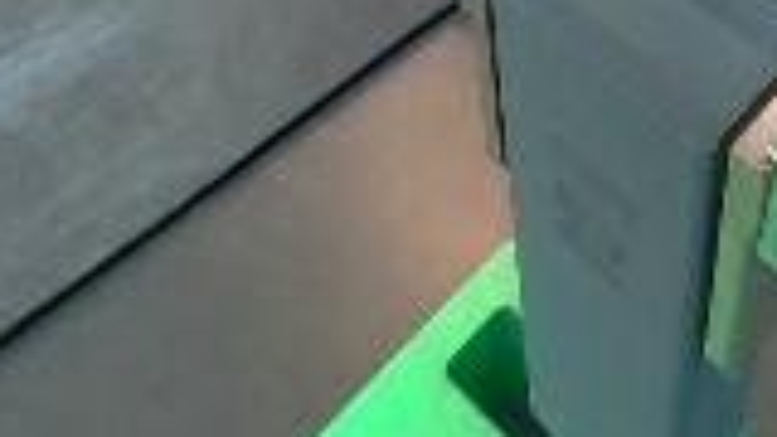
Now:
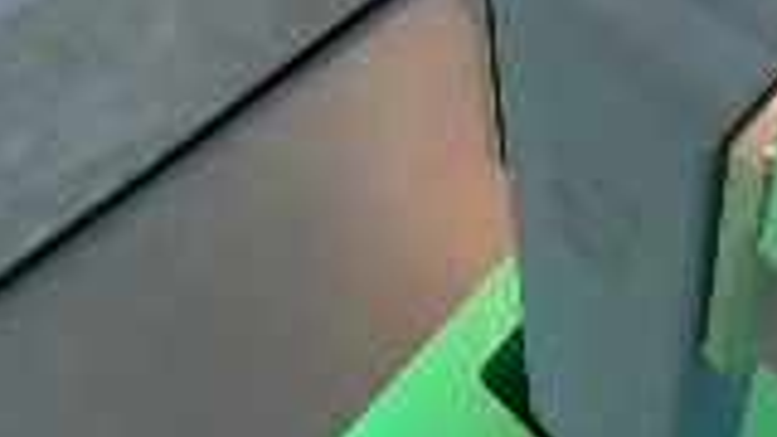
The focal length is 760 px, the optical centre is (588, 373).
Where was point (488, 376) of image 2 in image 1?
[451, 369]
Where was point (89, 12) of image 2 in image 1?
[139, 76]
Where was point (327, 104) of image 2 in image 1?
[332, 149]
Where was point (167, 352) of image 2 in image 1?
[201, 351]
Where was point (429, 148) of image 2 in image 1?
[415, 187]
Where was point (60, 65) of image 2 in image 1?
[116, 119]
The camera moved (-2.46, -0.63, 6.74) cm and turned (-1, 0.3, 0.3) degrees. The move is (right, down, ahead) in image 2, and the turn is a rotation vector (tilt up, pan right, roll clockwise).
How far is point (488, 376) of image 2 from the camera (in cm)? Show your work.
In image 1: (451, 369)
Lens distortion: small
Corrected for the turn = (451, 369) rotated by (1, -0.3, -0.3) degrees = (447, 356)
Disparity in x = 447 - 488 = -41 px
Pixels from centre = 447 - 588 = -141 px
Depth = (focal length × move right - pixels from centre × move ahead) / disparity = (760 × (-2.46) - (-141) × 6.74) / (-41) = (-1869.6 - (-950.34)) / (-41) = -919.26 / (-41) = 22.4 cm
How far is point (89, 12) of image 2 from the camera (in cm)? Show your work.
In image 1: (139, 76)
Lens distortion: small, but non-square pixels can throw off triangulation
Depth ≈ 30.7 cm
